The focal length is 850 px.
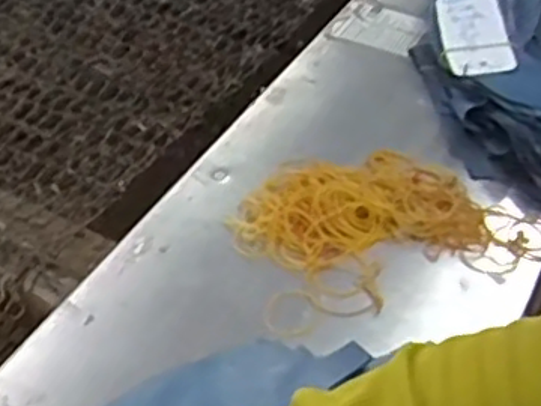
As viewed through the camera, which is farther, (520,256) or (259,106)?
(259,106)

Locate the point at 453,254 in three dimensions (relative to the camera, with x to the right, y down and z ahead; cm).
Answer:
(12.8, 3.6, 59.7)

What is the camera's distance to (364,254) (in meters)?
0.587

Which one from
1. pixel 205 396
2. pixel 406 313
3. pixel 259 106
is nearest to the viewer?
pixel 205 396

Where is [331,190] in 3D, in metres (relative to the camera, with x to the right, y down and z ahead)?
(0.043, -0.009, 0.606)

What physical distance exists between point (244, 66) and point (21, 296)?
33.3 cm

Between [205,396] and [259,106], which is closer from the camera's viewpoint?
[205,396]

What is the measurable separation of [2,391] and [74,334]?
5.6cm

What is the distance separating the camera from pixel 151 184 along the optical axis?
97.9 cm

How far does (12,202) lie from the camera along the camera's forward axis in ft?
2.108

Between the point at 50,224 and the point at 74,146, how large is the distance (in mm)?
95

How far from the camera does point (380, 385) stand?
35.2 cm

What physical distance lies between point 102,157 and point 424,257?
0.901ft

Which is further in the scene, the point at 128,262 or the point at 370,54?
the point at 370,54

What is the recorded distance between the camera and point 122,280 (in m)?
0.560

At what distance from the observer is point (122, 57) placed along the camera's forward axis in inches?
31.70

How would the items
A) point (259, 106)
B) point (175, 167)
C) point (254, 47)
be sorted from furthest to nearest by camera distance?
point (175, 167) > point (254, 47) > point (259, 106)

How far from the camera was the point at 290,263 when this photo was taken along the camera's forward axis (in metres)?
0.575

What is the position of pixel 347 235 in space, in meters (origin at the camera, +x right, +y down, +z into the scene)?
(0.054, 0.022, 0.590)

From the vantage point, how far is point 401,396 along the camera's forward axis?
34.7 cm

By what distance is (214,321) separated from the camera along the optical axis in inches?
21.02

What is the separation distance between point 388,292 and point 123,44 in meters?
0.400

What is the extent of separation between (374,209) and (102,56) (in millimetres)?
338
